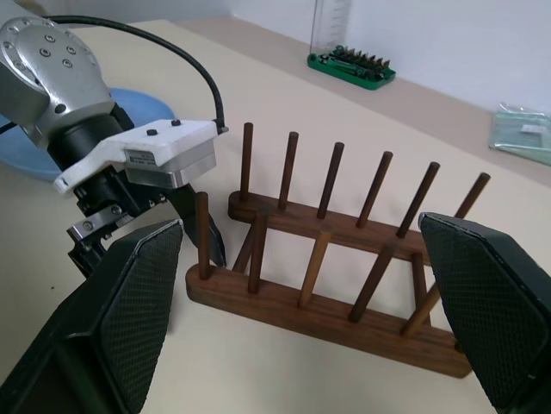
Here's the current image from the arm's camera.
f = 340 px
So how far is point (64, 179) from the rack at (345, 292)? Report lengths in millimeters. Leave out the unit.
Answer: 212
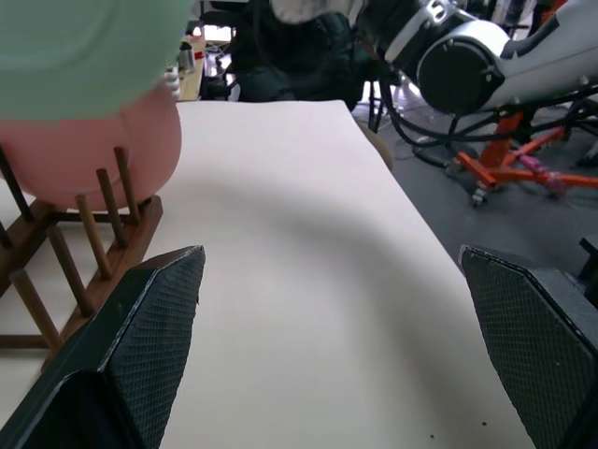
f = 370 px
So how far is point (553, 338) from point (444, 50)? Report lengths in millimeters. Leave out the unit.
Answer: 273
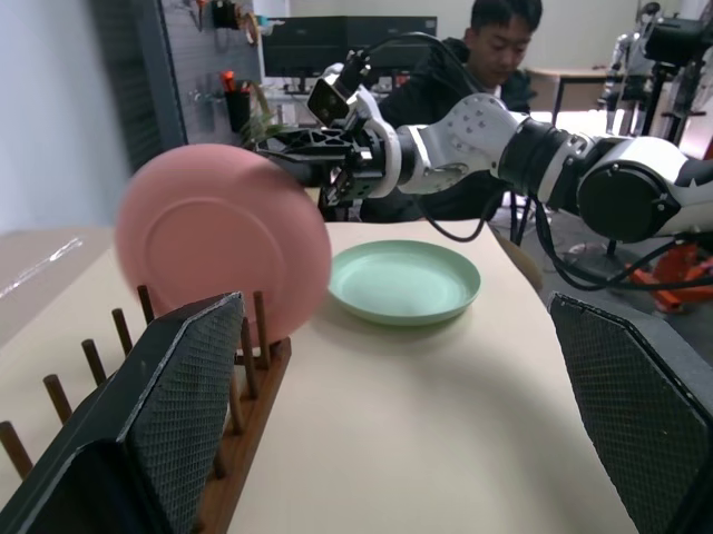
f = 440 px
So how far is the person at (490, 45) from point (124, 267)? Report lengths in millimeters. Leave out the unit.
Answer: 951
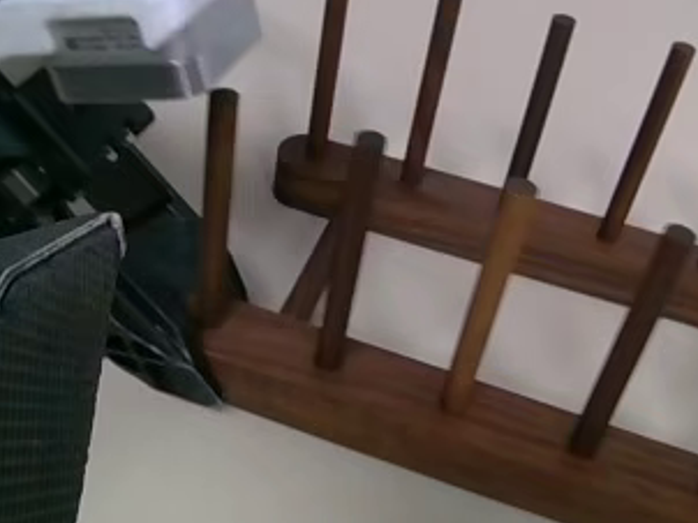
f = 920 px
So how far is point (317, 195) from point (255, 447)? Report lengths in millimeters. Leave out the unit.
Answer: 107
